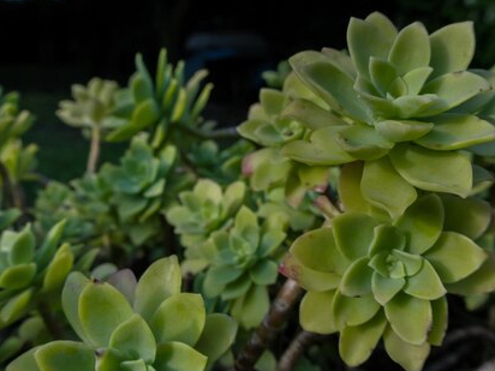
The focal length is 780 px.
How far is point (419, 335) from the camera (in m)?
0.348
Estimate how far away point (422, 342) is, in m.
0.347
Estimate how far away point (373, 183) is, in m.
0.349
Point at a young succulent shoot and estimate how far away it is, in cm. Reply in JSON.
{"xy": [392, 273], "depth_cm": 35.9}
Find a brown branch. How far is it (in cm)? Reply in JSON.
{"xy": [264, 333], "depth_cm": 39.3}
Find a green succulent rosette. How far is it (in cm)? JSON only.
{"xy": [394, 105], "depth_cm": 34.9}
